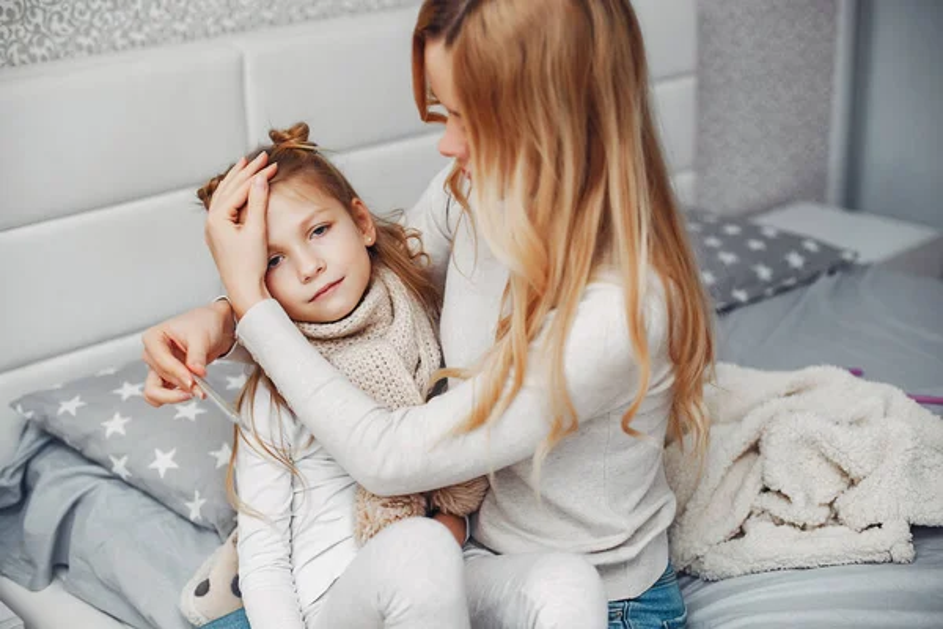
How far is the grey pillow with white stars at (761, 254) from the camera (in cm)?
238.3
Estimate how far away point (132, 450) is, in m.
1.624
